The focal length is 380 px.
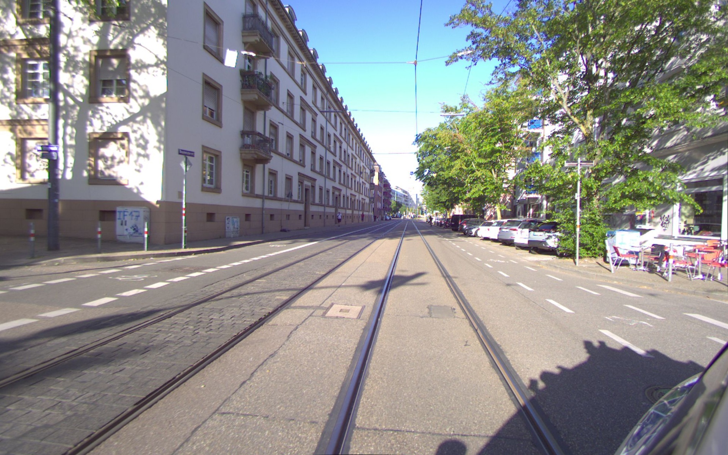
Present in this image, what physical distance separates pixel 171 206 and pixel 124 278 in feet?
25.8

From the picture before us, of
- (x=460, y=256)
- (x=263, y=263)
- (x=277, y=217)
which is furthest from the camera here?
(x=277, y=217)

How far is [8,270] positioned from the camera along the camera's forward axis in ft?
28.7

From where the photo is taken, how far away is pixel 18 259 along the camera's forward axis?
10162mm

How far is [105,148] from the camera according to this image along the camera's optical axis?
15.4 m

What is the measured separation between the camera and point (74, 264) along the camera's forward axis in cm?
980

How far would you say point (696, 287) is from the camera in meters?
8.59

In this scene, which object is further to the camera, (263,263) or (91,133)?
(91,133)

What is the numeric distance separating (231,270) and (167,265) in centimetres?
211

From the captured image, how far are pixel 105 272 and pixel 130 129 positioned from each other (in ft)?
27.4

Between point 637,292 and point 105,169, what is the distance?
59.8 feet

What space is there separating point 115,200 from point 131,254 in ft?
15.7

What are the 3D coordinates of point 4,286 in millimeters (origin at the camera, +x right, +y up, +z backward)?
(-6591, -1126, -6988)

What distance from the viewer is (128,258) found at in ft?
37.4

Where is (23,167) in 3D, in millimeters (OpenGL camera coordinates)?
(-14097, 2264, -15809)

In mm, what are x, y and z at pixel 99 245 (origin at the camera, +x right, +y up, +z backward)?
(-8908, -735, -12930)

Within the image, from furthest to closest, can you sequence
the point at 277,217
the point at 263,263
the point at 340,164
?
the point at 340,164
the point at 277,217
the point at 263,263

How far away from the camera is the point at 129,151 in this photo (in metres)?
15.0

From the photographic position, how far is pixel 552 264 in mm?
12861

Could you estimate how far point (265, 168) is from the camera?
24829 millimetres

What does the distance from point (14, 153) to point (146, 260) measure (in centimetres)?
1018

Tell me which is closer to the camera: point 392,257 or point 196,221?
point 392,257

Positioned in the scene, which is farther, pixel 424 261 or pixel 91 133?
pixel 91 133
